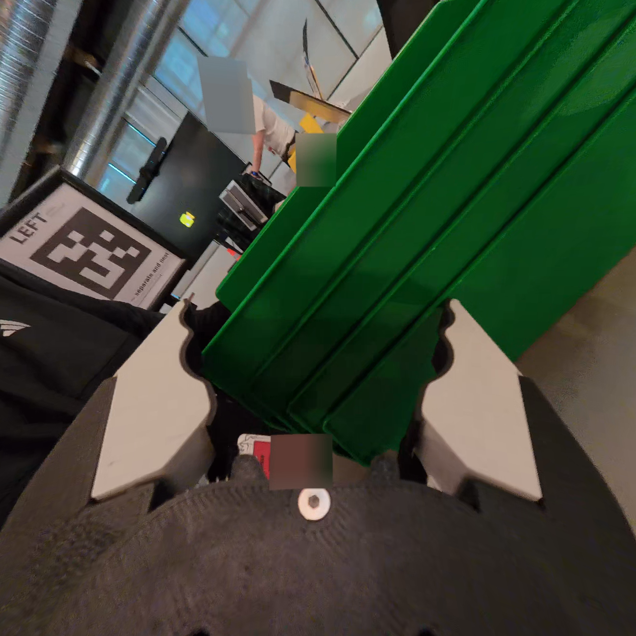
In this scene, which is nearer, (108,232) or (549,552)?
(549,552)

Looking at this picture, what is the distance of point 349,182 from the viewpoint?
0.104 meters

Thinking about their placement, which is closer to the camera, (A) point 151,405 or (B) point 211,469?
(A) point 151,405

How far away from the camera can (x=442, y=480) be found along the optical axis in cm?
6.6

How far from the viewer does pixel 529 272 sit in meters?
0.141

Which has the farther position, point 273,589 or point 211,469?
point 211,469

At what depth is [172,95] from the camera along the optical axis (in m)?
3.995

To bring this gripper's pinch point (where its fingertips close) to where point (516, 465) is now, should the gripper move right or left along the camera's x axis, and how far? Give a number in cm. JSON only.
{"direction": "right", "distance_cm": 4.4}

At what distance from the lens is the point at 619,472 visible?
0.130 m

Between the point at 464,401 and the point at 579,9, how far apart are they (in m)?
0.150

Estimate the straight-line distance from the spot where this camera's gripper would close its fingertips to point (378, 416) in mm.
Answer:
81

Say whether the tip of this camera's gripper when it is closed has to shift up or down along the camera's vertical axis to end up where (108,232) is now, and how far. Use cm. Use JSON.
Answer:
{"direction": "up", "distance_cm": 17.9}

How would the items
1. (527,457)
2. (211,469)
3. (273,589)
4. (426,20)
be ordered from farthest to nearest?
1. (211,469)
2. (426,20)
3. (527,457)
4. (273,589)

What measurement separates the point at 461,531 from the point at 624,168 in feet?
0.603

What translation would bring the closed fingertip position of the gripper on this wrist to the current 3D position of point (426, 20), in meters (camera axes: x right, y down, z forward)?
(0.072, -0.183, 0.025)

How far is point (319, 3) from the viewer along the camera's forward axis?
3.702 metres

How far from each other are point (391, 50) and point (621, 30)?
6.019 ft

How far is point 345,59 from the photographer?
13.287 ft

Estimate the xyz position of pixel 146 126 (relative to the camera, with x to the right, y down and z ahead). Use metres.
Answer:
(-2.539, -2.839, 3.953)

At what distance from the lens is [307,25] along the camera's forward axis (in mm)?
3808

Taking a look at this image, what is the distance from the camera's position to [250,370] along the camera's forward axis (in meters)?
0.127

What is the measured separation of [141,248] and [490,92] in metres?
0.735

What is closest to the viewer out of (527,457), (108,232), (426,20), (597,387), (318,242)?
(527,457)

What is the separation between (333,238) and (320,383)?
73mm

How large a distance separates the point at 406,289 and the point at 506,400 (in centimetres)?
6.7

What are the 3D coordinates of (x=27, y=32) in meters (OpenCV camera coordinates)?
(-2.265, -2.223, 2.081)

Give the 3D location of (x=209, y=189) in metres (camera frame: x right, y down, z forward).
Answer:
(-1.376, -1.633, 3.394)
